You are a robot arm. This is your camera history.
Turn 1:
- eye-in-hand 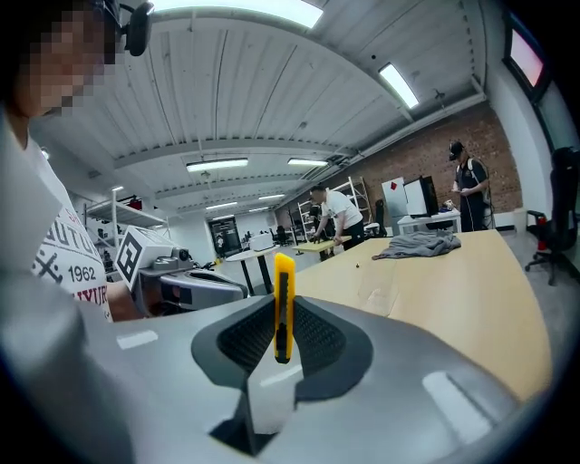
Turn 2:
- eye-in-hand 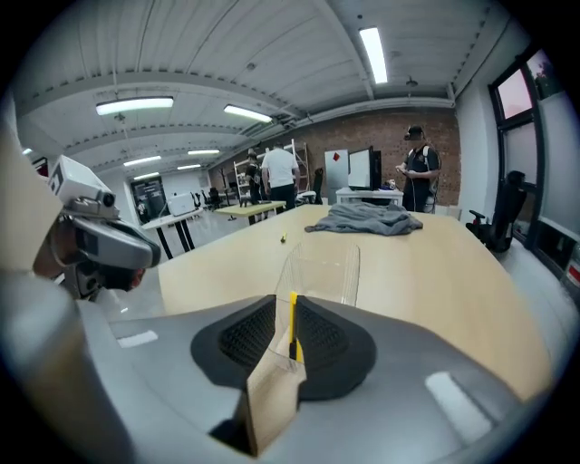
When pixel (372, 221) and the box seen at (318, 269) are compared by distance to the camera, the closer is the box seen at (318, 269).
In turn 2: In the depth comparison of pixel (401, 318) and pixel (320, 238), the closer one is pixel (401, 318).
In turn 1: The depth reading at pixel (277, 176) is 4.75 meters.
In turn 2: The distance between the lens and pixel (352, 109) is 2.38 meters.
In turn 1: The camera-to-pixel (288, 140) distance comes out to 2.79 meters.
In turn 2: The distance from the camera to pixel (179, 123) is 2.48 meters.
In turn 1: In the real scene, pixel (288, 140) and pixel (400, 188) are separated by 2.76 meters, point to point.
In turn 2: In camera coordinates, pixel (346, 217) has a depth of 0.60 meters.
